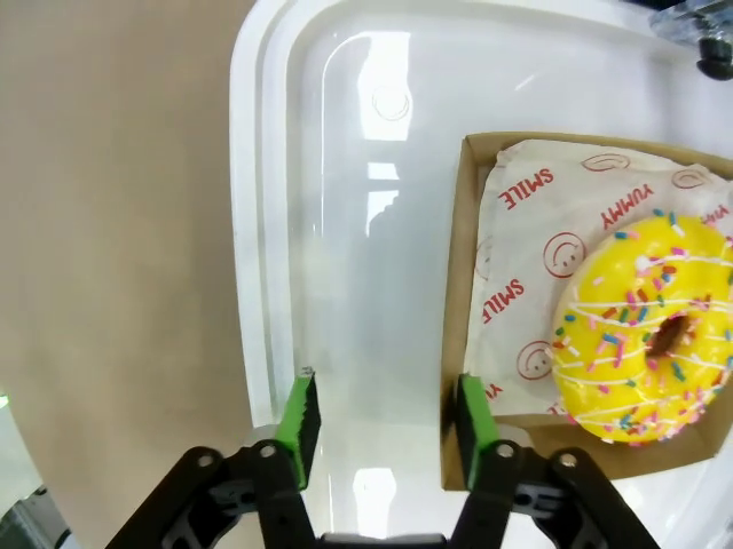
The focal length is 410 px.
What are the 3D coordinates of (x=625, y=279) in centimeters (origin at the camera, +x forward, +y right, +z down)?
(11.8, 8.5, -0.2)

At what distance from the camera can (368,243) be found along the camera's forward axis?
0.15m

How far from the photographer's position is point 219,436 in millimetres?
203

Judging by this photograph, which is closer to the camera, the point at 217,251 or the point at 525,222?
the point at 525,222

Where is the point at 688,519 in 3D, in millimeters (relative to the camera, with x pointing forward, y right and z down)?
(186, 218, 160)

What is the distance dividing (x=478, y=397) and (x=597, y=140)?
3.58 inches

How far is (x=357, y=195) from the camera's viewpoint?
14.8 centimetres

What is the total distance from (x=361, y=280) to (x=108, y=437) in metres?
0.20

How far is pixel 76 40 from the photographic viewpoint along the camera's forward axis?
0.14 metres

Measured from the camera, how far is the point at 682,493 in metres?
0.18

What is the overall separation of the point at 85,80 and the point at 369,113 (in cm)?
14.3

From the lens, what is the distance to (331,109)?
0.446 feet

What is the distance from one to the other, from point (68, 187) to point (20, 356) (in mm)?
137

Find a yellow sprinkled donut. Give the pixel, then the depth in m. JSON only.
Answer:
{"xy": [647, 327], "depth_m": 0.118}

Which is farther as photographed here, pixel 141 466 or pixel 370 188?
pixel 141 466

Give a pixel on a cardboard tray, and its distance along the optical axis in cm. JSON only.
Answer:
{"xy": [456, 262], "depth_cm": 14.2}

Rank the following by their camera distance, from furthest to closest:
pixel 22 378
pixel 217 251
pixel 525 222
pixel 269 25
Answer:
pixel 22 378
pixel 217 251
pixel 525 222
pixel 269 25

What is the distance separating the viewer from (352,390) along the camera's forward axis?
0.17 meters

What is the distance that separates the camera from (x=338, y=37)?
0.12 metres
